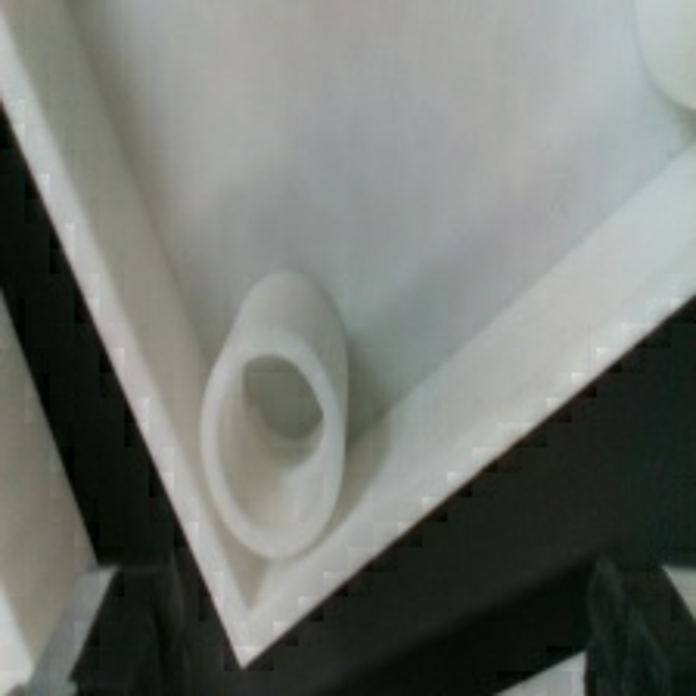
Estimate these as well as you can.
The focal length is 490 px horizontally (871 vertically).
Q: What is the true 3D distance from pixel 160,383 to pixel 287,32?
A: Approximately 0.055 m.
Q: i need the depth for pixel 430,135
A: Approximately 0.121 m.
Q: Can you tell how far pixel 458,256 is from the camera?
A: Approximately 0.126 m.
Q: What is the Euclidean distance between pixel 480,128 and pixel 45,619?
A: Approximately 0.136 m.
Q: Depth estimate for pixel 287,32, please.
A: Approximately 0.118 m.
